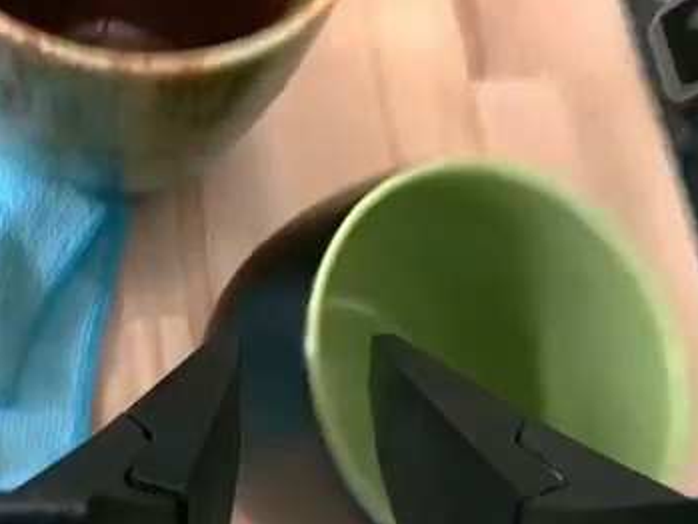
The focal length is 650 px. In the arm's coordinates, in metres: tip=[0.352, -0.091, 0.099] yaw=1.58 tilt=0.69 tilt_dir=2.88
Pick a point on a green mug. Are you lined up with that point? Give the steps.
Green mug: pixel (477, 265)
Spot straight below the gripper: (214, 411)
Gap right in the picture ~ 0.055 m
Gap up in the picture ~ 0.032 m
Picture right, in the arm's axes = (cos(yaw), sin(yaw)) = (cos(1.58), sin(1.58)) = (-0.009, 1.000)
Picture up, in the arm's axes = (-sin(yaw), cos(yaw)) = (-1.000, -0.009)
Move = gap right * picture right + gap up * picture up = 0.055 * (-0.009, 1.000) + 0.032 * (-1.000, -0.009) = (-0.032, 0.055) m
Target = tip + move = (0.352, -0.091) + (-0.032, 0.055) = (0.320, -0.036) m
Length of the move = sqrt((-0.032)**2 + 0.055**2) = 0.064 m
Lined up (within 0.02 m)? 0.064 >= 0.02, so no
